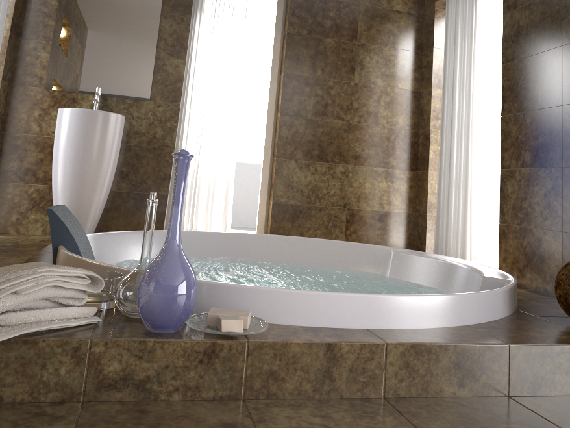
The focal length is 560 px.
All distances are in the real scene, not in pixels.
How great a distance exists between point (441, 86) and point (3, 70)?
3.44 meters

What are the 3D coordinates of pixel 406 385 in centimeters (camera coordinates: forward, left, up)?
(144, -29, -40)

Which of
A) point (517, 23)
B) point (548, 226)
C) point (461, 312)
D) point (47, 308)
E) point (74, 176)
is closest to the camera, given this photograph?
point (47, 308)

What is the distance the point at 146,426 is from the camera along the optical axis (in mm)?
1175

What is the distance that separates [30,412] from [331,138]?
375 centimetres

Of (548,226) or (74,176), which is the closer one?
(548,226)

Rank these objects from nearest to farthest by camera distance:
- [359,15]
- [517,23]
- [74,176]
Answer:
[517,23]
[74,176]
[359,15]

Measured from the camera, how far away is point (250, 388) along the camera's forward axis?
53.1 inches

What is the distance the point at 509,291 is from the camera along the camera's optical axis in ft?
6.22

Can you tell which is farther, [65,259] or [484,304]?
[65,259]

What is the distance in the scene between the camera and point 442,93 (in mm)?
4406

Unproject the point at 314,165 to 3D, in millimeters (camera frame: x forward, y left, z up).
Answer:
(4684, -246, 397)

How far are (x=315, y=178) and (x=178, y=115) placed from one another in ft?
4.03

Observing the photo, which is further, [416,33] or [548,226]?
[416,33]

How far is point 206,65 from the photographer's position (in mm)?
4382

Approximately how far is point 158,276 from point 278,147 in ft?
11.0

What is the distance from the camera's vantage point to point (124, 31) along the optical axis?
4.25 m

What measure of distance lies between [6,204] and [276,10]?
2.58 m

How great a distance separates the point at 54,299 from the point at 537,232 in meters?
2.87

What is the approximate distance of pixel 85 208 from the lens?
3.93m

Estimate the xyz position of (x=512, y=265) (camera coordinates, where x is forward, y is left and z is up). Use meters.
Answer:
(3.62, -1.42, -0.32)

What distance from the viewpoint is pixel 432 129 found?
4.70 meters

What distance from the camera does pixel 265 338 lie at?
137 centimetres
